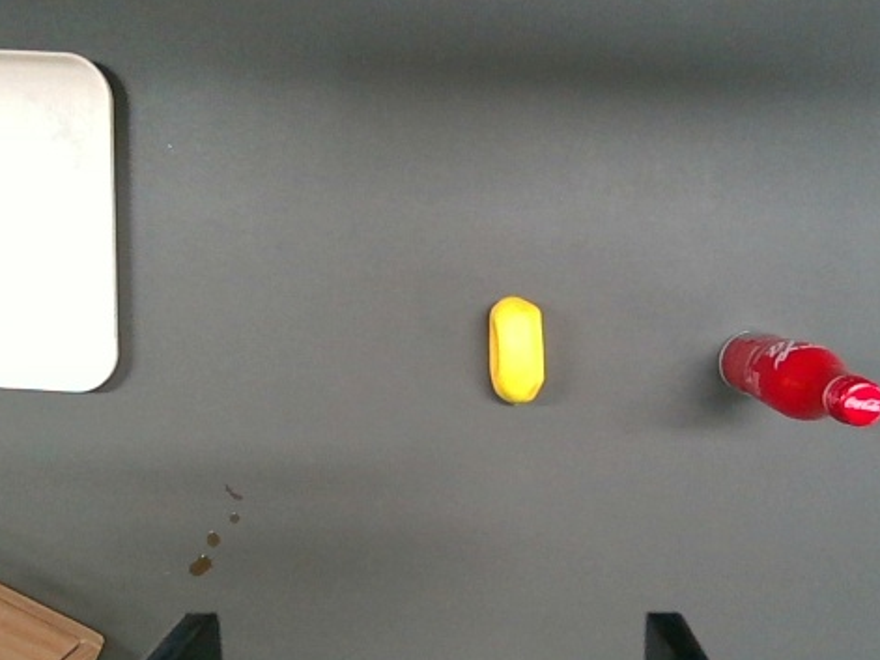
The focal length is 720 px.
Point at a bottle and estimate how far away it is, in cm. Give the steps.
Position in the image: (804, 380)
Endpoints: (795, 418), (810, 343)
Span in pixels = √((810 - 795)² + (418 - 343)²) = 76 px
True span ≈ 5.2 cm
Depth = focal length × true span / span in pixels = 720 × 5.2 / 76 = 49.3 cm
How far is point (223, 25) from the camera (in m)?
0.554
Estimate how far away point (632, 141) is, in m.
0.562
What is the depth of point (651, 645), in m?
0.131
